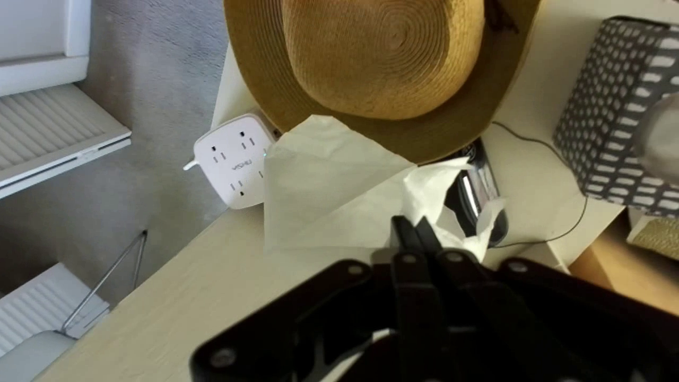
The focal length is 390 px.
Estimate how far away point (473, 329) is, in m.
0.098
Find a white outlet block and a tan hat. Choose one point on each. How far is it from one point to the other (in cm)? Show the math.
White outlet block: pixel (229, 150), depth: about 44.7 cm
Tan hat: pixel (397, 65), depth: about 30.2 cm
Difference across the image: about 17.9 cm
Depth difference = 44.7 - 30.2 = 14.5 cm
Straight-line distance = sqrt(difference across the image^2 + depth difference^2) = sqrt(17.9^2 + 14.5^2) = 23.0 cm
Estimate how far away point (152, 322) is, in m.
0.358
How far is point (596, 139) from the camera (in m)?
0.280
